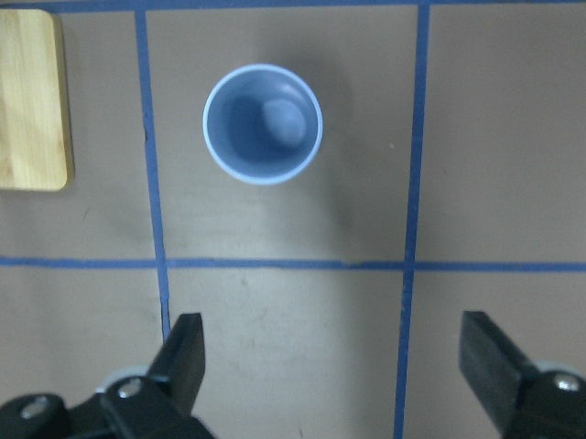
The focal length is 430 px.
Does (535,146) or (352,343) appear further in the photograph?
(352,343)

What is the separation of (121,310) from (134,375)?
1.180ft

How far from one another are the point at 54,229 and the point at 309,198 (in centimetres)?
24.9

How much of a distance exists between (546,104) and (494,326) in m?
0.310

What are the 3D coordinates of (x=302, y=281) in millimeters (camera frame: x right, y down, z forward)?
(2, 61, 414)

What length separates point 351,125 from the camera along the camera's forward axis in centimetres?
37.9

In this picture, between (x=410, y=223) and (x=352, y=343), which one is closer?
(x=410, y=223)

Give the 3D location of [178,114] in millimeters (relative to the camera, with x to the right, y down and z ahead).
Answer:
(-110, -93, 384)

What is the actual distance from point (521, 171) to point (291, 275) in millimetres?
229

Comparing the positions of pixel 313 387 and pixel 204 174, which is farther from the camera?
pixel 313 387

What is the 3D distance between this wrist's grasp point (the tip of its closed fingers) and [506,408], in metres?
0.066

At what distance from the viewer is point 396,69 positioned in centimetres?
36.6

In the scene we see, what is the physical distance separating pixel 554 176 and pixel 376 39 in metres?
0.198

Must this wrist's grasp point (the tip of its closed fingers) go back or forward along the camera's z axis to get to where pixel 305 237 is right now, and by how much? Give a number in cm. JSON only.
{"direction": "forward", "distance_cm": 24.5}

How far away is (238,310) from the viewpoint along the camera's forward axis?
42.5 cm

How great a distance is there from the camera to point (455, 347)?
1.384ft

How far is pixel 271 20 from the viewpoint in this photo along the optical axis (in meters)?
0.362

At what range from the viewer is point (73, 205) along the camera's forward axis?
16.10 inches

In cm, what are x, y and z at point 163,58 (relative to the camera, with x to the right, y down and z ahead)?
(-12.0, -13.9, 37.4)

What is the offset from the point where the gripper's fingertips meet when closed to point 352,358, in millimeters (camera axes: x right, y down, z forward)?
(41, 102, 271)

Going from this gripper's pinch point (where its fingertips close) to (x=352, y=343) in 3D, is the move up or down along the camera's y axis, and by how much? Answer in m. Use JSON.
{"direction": "down", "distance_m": 0.086}

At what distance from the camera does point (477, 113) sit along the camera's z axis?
14.59 inches

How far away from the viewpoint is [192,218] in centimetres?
40.6

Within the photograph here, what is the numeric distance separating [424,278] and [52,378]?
15.82 inches

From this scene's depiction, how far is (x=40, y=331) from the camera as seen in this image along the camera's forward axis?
0.443 metres
